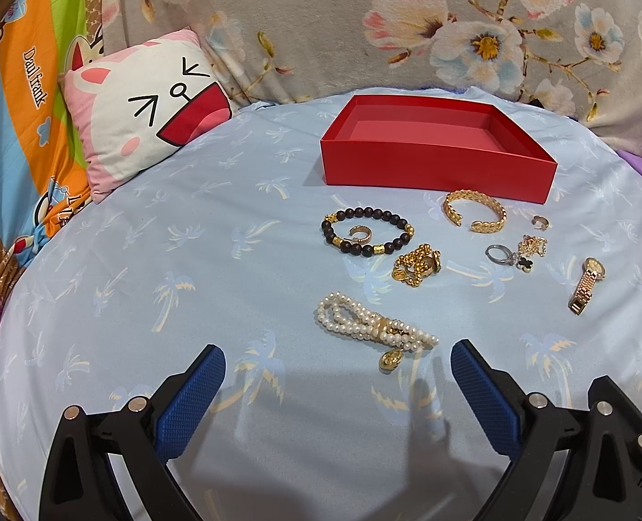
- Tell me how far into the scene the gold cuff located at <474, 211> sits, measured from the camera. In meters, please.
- I'd estimate 0.221 meters.
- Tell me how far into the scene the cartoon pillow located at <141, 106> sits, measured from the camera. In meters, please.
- I'd estimate 0.381 meters.
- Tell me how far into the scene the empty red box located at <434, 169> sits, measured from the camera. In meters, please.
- I'd estimate 0.236 meters.
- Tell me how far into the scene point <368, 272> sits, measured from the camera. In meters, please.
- I'd estimate 0.184 meters.
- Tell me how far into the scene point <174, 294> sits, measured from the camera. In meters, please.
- I'd estimate 0.192 meters.
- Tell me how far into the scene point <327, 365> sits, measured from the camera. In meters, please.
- I'd estimate 0.140 meters.
